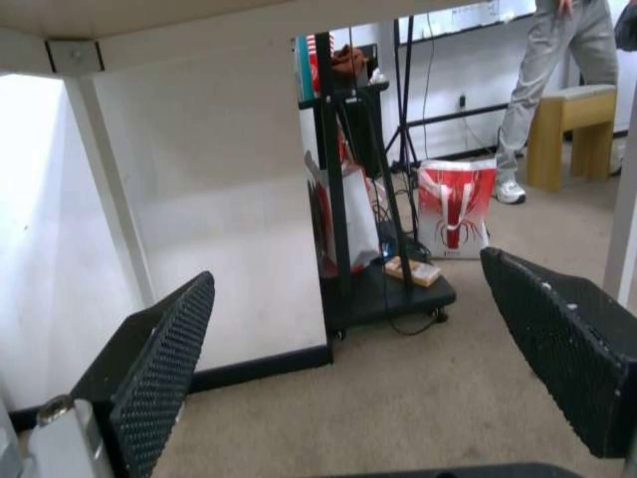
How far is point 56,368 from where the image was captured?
894 mm

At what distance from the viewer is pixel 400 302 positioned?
103.7cm

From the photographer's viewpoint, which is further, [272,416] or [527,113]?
[527,113]

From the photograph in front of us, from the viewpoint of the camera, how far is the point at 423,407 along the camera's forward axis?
790 mm

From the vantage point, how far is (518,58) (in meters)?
2.770

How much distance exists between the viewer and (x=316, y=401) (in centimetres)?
85.7

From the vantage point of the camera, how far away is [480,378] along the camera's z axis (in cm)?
83.9

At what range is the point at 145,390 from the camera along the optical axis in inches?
3.11

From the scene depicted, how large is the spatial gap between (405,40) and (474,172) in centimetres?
148.6

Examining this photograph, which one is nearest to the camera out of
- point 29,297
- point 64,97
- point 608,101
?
point 64,97

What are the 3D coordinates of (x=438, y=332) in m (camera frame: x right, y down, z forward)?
(0.368, 0.204, 1.015)

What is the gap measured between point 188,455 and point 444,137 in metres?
2.782

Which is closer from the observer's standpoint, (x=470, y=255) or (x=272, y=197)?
(x=272, y=197)

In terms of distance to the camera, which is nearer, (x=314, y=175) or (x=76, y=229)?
(x=76, y=229)

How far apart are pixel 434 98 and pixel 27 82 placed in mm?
2769

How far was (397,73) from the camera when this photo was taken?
2469mm

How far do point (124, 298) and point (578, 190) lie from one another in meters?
2.314

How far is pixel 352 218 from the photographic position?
110.1 centimetres

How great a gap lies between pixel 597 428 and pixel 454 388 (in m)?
0.840

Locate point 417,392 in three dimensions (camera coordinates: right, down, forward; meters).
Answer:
(0.249, 0.283, 0.832)

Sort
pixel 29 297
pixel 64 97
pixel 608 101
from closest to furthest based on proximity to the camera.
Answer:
pixel 64 97 < pixel 29 297 < pixel 608 101

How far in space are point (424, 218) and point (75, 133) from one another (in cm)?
121.7

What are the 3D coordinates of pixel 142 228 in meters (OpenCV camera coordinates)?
(-0.456, -0.034, 0.822)
